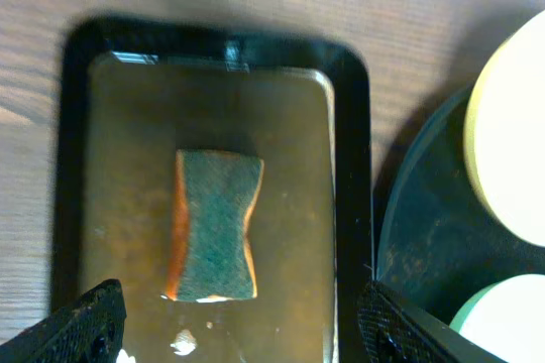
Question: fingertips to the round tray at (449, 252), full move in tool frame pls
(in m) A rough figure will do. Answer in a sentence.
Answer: The TCP reaches the round tray at (449, 252) after a tool-frame translation of 0.17 m to the right, 0.09 m down and 0.14 m forward.

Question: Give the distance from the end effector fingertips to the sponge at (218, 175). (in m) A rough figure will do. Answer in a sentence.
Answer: The sponge sits 0.11 m from the gripper's fingertips.

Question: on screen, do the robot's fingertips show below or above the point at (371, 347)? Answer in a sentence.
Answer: The robot's fingertips appear above the point at (371, 347) in the photo.

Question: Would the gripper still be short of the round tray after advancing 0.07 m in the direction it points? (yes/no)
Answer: Yes.

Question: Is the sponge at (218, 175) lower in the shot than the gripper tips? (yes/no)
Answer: No.

